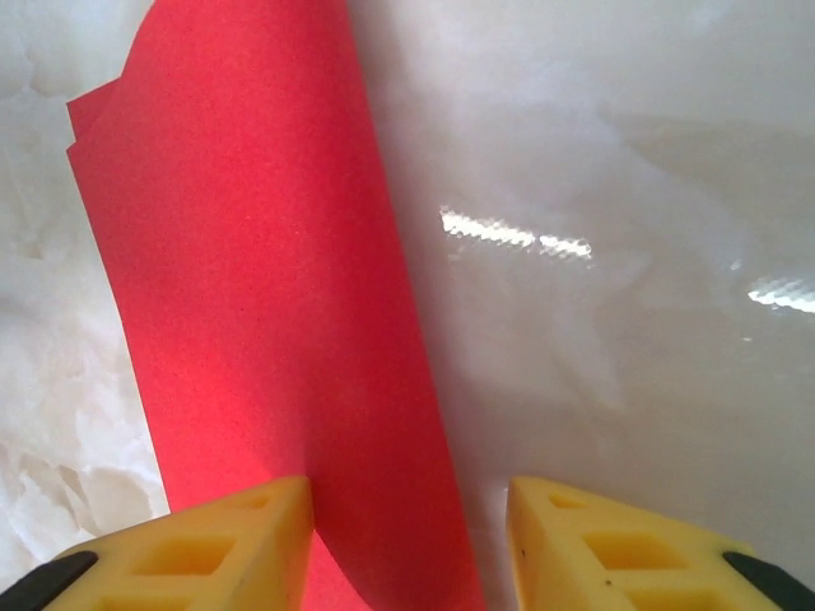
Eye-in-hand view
To aim the arm at the red paper sheet @ (227,168), jog it 3.6 cm left and 5.5 cm up.
The red paper sheet @ (227,168) lies ahead of the gripper tips, along the gripper axis, by 3.3 cm.
